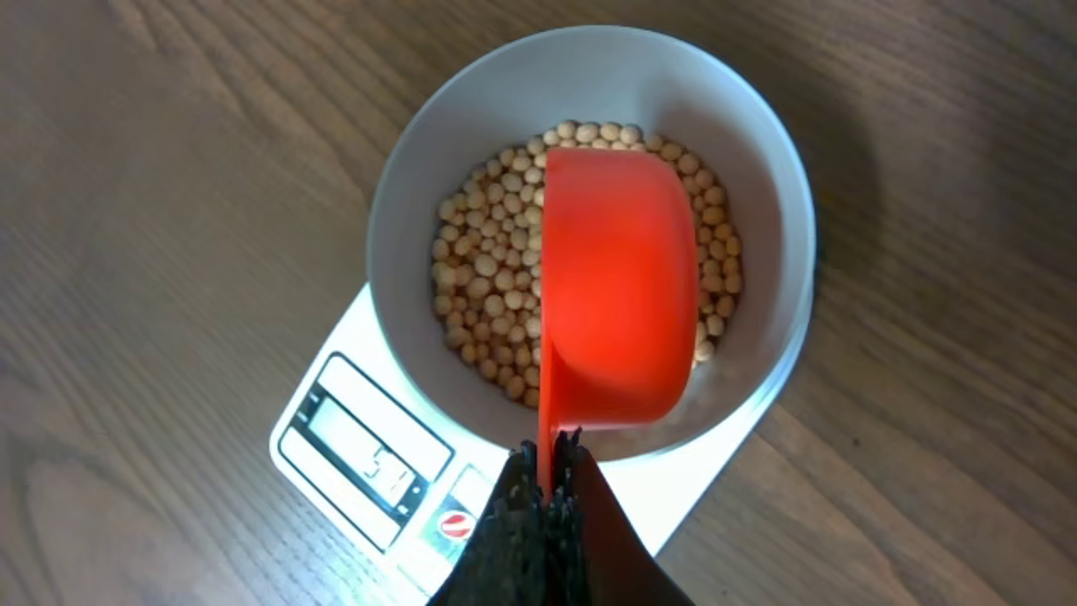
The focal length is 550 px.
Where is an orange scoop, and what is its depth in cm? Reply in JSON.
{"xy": [618, 234], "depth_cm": 9.9}
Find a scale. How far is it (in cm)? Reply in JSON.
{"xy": [394, 470], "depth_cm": 21.9}
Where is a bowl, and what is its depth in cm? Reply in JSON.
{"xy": [596, 73], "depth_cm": 16.2}
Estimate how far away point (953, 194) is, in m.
0.201
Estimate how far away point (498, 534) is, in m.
0.067
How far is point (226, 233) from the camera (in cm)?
27.2
